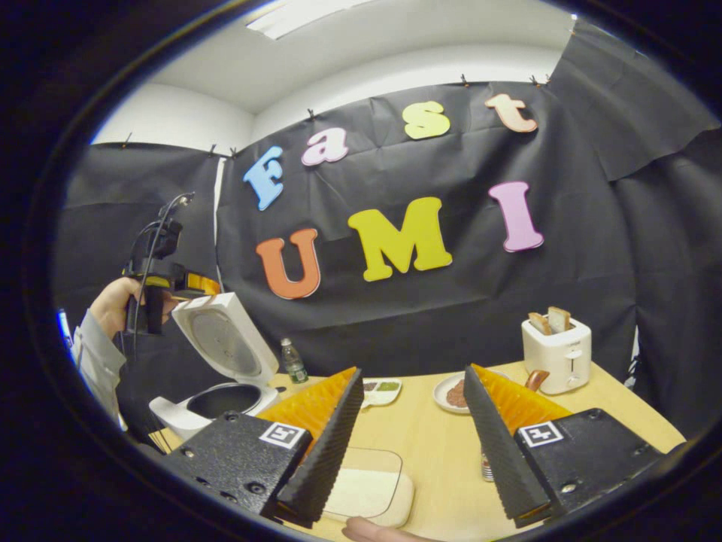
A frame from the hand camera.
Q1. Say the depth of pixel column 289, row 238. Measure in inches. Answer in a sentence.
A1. Along the camera's viewing axis, pixel column 289, row 238 is 38.9 in out.

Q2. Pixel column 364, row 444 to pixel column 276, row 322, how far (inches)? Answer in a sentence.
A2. distance from pixel column 364, row 444 to pixel column 276, row 322 is roughly 27.7 in

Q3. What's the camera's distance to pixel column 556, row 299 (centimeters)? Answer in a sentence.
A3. Pixel column 556, row 299 lies at roughly 67.2 cm from the camera.

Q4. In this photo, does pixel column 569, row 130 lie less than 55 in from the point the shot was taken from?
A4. yes

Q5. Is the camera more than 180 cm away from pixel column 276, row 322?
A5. no

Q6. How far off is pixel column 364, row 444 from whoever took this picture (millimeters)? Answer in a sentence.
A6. In this image, the depth of pixel column 364, row 444 is roughly 383 mm.

